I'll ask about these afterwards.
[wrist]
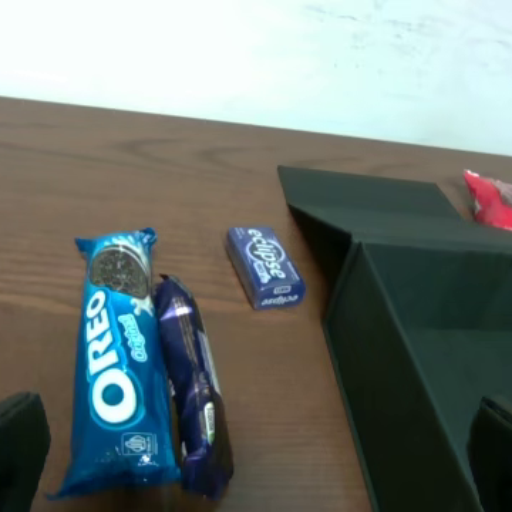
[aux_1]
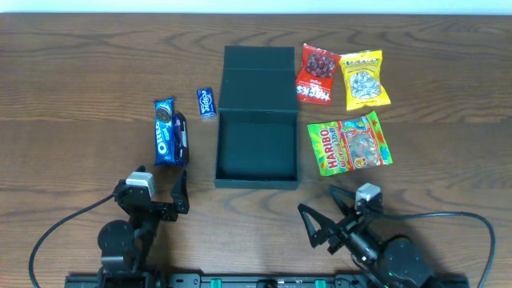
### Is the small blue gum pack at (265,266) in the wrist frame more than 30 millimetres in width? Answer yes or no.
yes

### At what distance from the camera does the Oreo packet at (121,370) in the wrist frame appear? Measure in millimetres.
It's roughly 237 millimetres from the lens.

